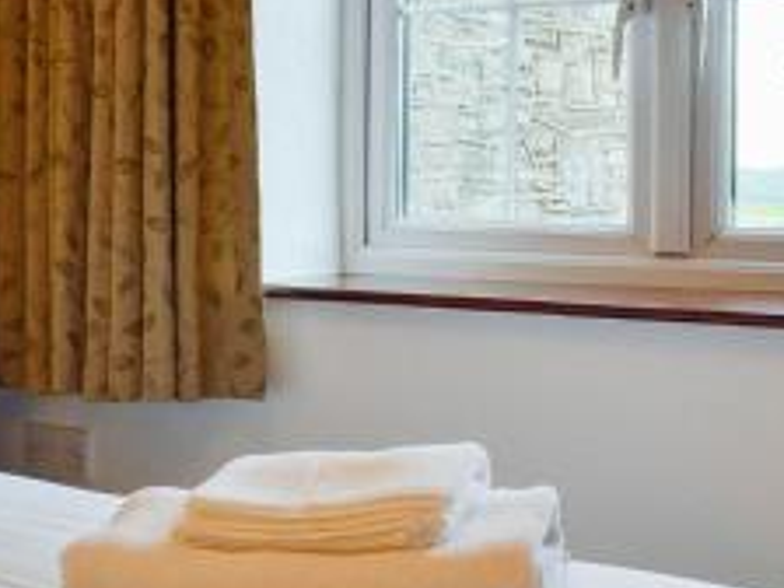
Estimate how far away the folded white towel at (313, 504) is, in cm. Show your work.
Opposite edges: (184, 510), (487, 494)
Actual span ≈ 23.5 cm
Apparent span = √((487 − 184)² + (510 − 494)²) = 303 px
Focal length ≈ 1490 px
Distance = focal length × actual span / apparent span = 1490 × 23.5 / 303 = 115.6 cm
